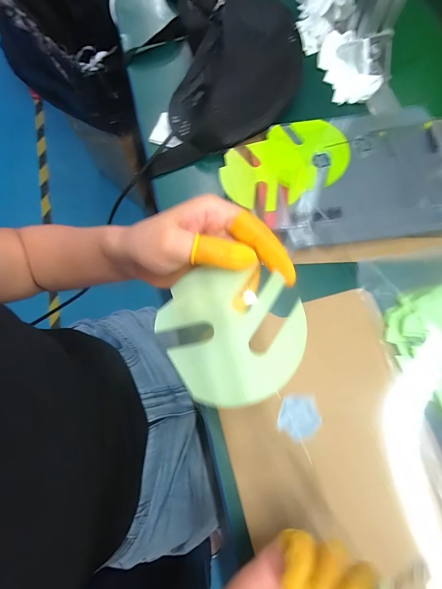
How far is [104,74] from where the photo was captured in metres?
0.651

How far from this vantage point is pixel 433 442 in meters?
0.256

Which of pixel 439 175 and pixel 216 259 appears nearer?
pixel 216 259

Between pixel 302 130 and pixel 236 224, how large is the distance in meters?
0.221

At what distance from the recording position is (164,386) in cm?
40.5

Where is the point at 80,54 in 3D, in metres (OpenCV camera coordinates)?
(-0.321, -0.549, 0.651)

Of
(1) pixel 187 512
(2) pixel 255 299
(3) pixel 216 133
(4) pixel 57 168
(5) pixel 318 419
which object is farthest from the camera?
(4) pixel 57 168

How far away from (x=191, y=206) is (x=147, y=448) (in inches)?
11.57

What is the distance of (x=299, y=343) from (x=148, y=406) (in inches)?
9.96

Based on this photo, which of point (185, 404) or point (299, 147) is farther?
point (185, 404)

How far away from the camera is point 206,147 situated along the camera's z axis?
0.352 meters

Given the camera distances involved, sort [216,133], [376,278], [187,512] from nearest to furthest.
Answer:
[376,278] < [216,133] < [187,512]

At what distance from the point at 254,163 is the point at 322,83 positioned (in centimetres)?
18.3

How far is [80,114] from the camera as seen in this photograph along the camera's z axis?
2.545 feet

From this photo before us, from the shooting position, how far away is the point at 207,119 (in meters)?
0.333

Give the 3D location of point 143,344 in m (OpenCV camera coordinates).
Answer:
(-0.119, 0.077, 0.438)

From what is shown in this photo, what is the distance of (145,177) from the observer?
35.6 centimetres

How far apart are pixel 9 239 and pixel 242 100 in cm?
30.4

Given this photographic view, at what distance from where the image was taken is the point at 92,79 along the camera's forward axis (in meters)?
0.670

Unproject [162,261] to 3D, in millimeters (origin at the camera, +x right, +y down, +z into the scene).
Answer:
(-39, -22, 190)

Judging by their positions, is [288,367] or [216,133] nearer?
[288,367]

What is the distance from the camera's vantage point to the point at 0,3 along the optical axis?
0.698m

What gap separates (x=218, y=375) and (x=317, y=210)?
22.1 cm
